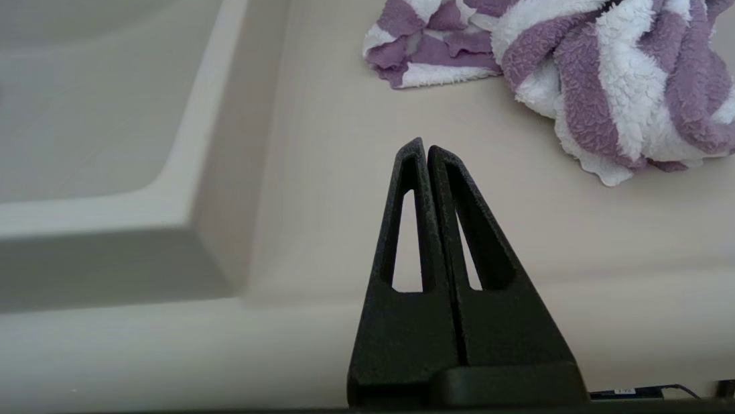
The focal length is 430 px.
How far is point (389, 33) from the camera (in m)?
0.284
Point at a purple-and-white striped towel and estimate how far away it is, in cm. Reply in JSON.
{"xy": [594, 41], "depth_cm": 20.0}
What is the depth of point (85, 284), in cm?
17.5
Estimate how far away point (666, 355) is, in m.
0.179
